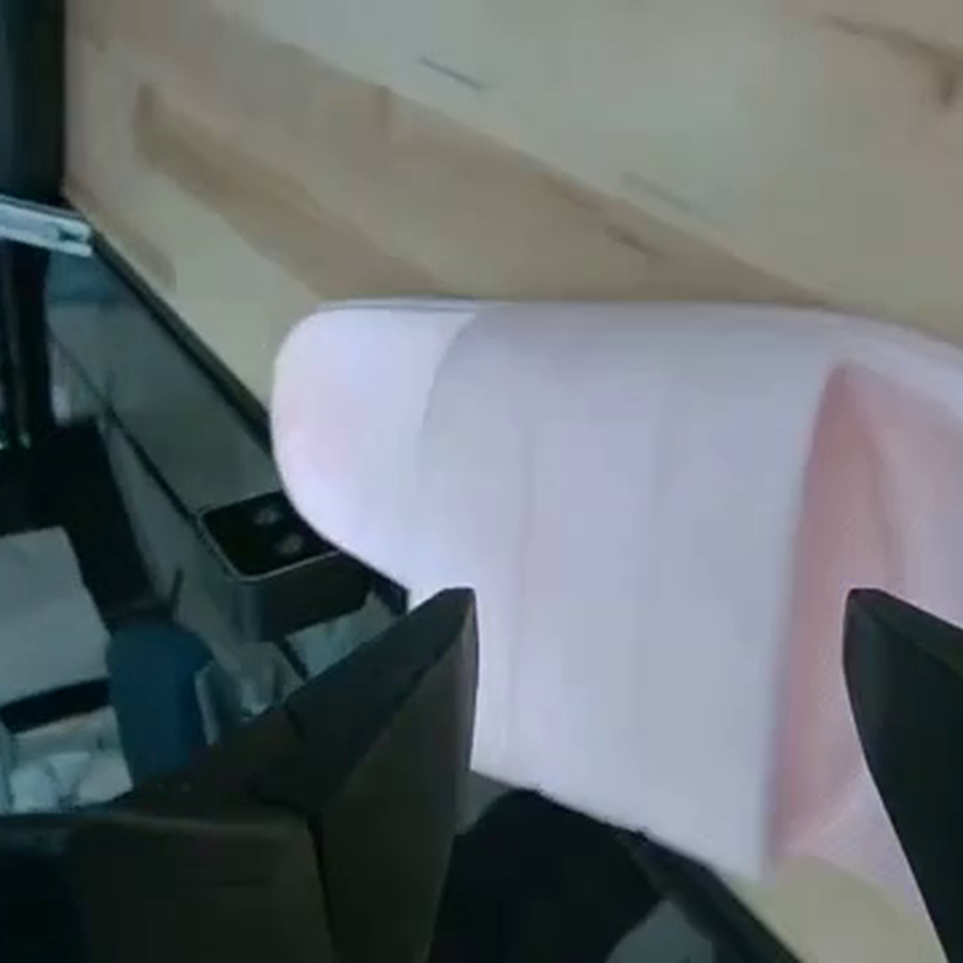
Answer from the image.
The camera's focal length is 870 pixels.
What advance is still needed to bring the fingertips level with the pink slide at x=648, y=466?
42 mm
